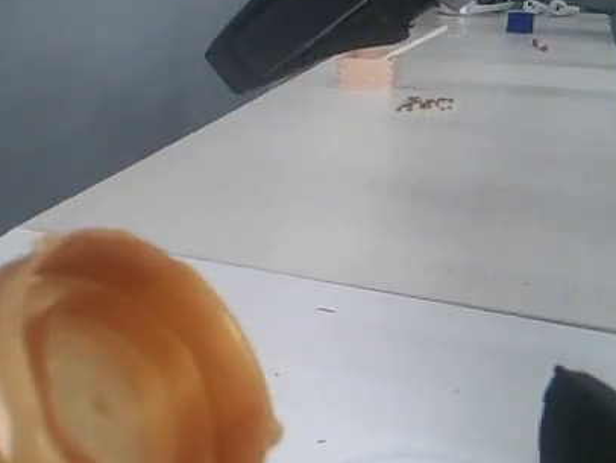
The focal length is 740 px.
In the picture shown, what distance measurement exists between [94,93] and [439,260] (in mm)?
884

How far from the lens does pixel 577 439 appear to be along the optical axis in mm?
111

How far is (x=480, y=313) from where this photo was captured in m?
0.636

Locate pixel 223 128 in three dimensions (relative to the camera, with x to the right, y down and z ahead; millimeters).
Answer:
(-138, -169, 1216)

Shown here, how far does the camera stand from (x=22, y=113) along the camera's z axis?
1210 millimetres

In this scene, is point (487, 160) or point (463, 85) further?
point (463, 85)

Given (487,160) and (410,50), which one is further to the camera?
(410,50)

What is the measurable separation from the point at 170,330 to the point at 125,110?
1.465 meters

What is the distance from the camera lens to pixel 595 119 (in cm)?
129.9

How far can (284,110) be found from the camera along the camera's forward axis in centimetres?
133.5

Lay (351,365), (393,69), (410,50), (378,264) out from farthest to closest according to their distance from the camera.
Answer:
(410,50), (393,69), (378,264), (351,365)

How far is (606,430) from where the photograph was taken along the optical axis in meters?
0.102

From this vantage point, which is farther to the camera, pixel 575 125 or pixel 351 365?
pixel 575 125

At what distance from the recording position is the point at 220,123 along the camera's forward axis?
1239mm

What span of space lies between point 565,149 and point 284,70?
927mm

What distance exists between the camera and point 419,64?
1797 mm

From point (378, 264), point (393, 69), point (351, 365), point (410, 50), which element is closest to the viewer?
point (351, 365)

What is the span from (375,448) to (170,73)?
51.56 inches

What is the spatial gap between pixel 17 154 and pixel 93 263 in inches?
48.16

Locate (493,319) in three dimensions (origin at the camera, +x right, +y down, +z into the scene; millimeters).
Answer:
(152, 72, 628)

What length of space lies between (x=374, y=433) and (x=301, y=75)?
1267 mm

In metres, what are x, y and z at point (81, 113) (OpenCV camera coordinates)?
(-0.419, -0.219, 1.358)

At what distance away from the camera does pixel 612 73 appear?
1698 millimetres
